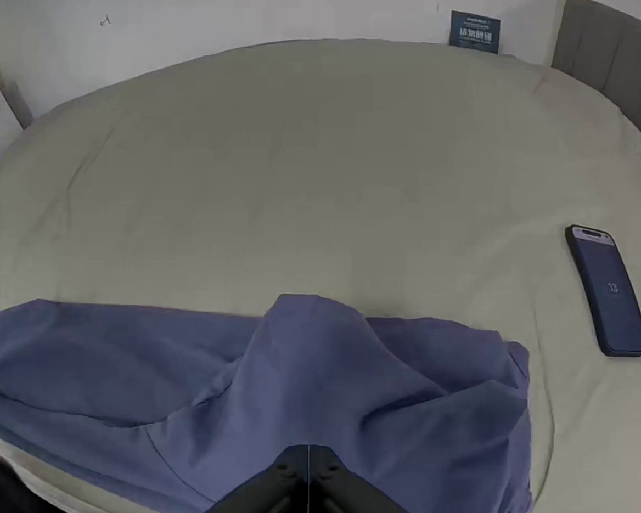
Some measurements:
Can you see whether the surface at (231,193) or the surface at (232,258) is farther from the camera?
The surface at (231,193).
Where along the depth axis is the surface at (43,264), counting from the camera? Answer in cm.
30.6cm.
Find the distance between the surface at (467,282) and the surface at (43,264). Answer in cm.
49.2cm.
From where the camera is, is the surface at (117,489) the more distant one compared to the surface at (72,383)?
No.
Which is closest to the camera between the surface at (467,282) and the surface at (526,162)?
The surface at (467,282).
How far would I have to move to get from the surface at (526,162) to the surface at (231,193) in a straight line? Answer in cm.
37.7cm.
